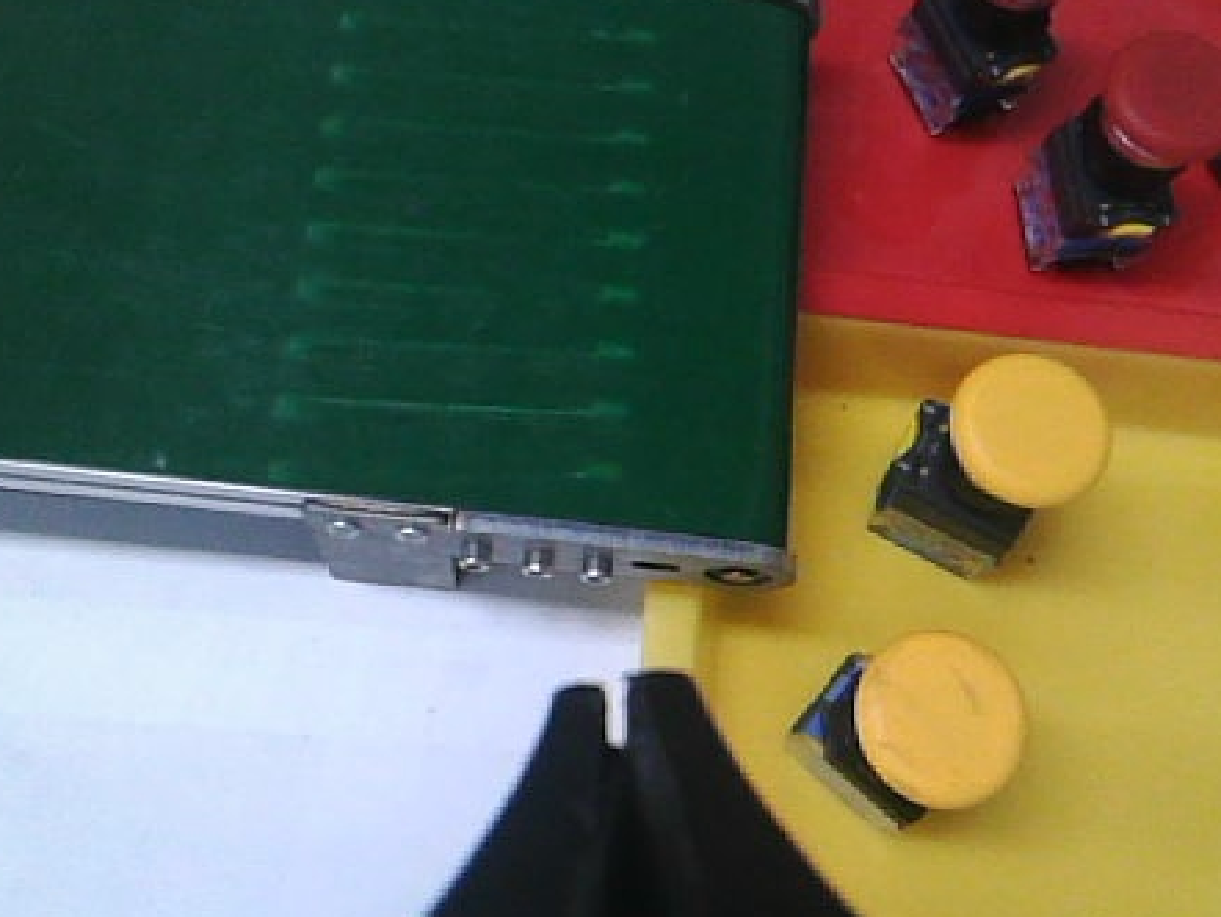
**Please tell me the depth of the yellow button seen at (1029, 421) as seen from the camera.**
31.9 centimetres

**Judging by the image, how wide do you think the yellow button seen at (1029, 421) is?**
3.7 centimetres

